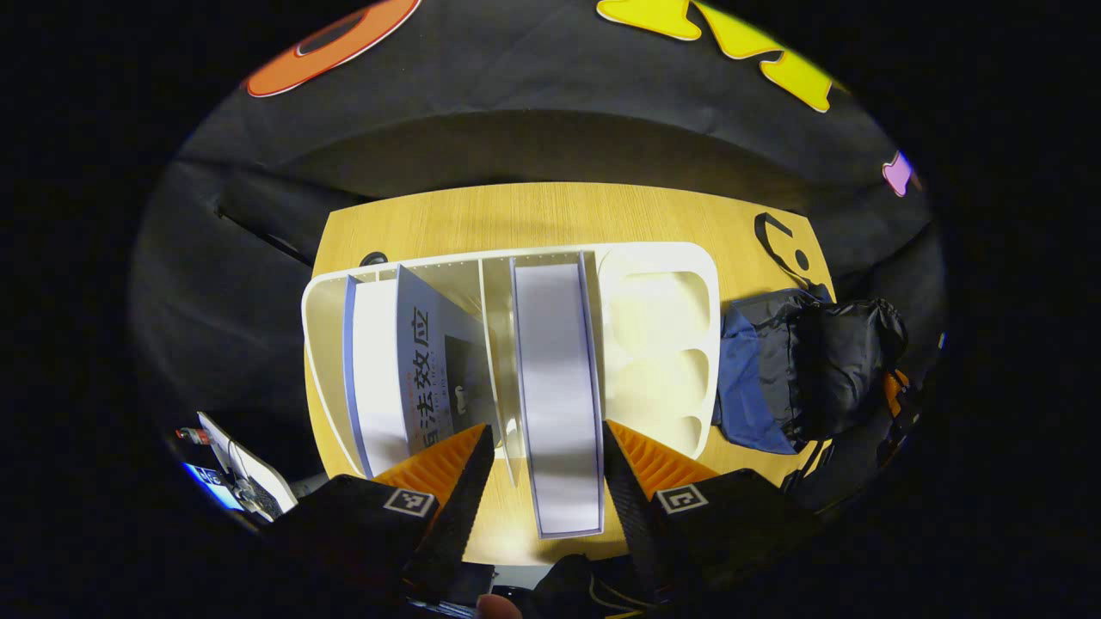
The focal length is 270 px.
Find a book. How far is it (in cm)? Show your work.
Pixel: (556, 353)
Opposite edges: (520, 399), (599, 393)
Size in the image = √((599 − 520)² + (399 − 393)²) = 79 px
Actual size ≈ 3.7 cm
Depth = focal length × actual size ÷ size in the image = 270 × 3.7 ÷ 79 = 12.6 cm
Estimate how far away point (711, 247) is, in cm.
40.5
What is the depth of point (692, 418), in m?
0.198
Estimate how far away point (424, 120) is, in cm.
23.5
